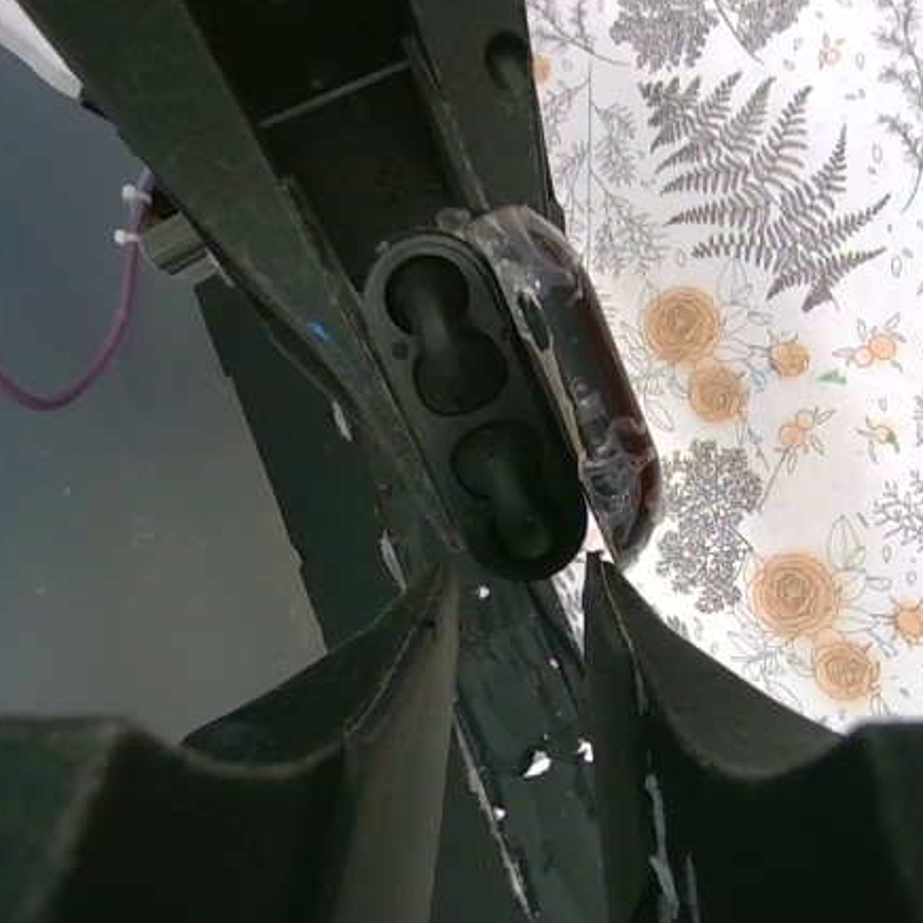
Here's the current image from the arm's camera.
**How far is the charging case at (475, 409) beyond where the jaws currently end, along the gripper axis? I need it in centimetres.**
Approx. 2cm.

**Does the ray from the fingers go within 5cm of the charging case at (475, 409)? Answer yes or no.**
yes

